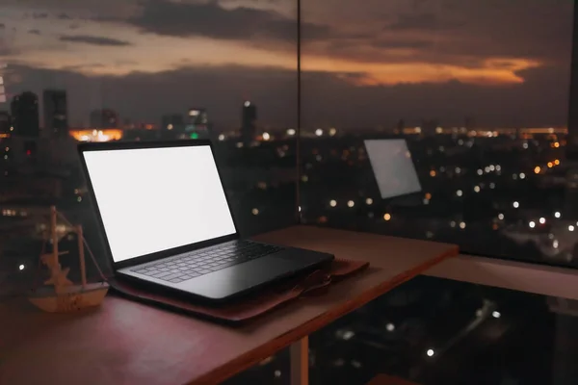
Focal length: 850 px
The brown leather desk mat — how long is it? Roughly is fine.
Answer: 0.4 meters
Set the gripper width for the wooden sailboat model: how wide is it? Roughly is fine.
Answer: 0.1 meters
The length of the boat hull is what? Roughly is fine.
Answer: 0.1 meters
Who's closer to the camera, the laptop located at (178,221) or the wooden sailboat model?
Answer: The wooden sailboat model
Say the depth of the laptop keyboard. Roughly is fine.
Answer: 1.4 meters
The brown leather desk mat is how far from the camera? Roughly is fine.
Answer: 1.2 meters
